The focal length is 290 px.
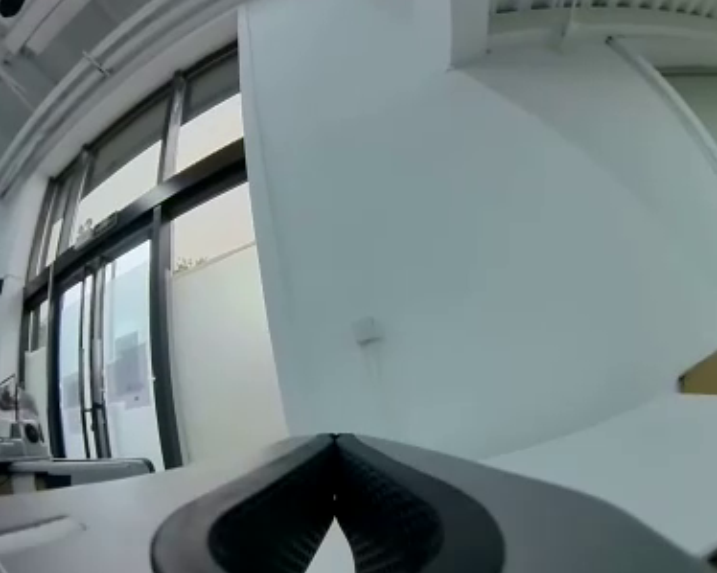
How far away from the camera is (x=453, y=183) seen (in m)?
1.11

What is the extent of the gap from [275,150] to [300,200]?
1.219 feet

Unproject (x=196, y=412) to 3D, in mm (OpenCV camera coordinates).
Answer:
(-918, 726, 1419)

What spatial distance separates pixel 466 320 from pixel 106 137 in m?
4.51

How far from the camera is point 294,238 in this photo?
118.9 centimetres

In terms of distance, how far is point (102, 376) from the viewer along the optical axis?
1.59m

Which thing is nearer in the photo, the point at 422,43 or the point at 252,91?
the point at 422,43

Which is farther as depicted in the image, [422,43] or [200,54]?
[200,54]

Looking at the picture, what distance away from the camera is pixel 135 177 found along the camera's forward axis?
2.17 meters

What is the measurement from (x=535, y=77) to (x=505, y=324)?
127.5 cm

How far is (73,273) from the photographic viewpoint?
195.8cm

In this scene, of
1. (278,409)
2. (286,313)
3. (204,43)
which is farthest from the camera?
(204,43)

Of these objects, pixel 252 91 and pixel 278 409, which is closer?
pixel 278 409

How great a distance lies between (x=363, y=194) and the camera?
117.9cm

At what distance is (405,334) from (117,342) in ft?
6.53

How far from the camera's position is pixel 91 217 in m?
2.22

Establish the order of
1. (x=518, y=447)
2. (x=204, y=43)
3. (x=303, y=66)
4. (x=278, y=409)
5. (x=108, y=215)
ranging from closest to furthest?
(x=518, y=447), (x=278, y=409), (x=303, y=66), (x=108, y=215), (x=204, y=43)

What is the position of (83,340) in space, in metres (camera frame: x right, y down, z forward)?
(-2.142, 0.413, 1.676)

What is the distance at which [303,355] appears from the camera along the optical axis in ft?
3.43

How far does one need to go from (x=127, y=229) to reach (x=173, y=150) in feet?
2.60

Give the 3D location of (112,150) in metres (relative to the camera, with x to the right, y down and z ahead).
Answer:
(-2.846, -1.634, 2.529)

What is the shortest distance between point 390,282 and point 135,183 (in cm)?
258.5

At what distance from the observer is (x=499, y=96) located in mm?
1180
